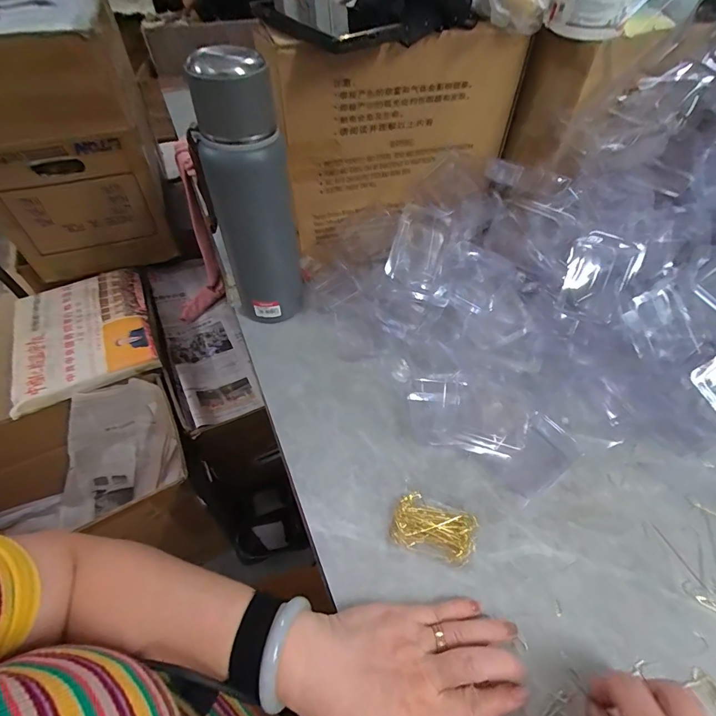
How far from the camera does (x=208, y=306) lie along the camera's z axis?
104.1cm

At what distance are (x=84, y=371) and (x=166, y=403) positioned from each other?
177mm

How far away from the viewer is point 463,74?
1.396 feet

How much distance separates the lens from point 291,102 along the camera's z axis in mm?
398

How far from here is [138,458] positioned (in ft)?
3.37

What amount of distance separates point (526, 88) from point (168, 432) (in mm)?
1015

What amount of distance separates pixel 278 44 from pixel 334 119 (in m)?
0.08

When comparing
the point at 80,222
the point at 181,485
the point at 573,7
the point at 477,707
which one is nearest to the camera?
the point at 477,707

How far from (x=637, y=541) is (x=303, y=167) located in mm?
514

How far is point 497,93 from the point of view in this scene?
45.1cm

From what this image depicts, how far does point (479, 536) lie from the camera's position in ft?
1.14

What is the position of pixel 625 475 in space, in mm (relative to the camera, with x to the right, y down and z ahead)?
(269, 118, 390)

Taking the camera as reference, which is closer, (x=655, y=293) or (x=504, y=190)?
(x=655, y=293)

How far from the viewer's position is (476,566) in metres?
0.33

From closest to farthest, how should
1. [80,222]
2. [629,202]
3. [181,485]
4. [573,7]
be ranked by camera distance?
[573,7]
[629,202]
[181,485]
[80,222]

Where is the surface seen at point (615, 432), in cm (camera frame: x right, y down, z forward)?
(27.5, 8.0, 41.3)

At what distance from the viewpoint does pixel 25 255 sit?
0.96 meters

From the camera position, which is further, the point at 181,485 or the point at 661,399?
the point at 181,485

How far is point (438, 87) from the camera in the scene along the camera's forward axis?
428 mm

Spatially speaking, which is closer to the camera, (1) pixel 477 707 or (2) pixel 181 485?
(1) pixel 477 707

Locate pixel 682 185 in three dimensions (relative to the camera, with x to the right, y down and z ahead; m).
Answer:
(0.339, -0.181, 0.404)

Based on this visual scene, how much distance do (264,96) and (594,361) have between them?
1.447 feet

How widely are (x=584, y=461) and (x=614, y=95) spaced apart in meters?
0.40
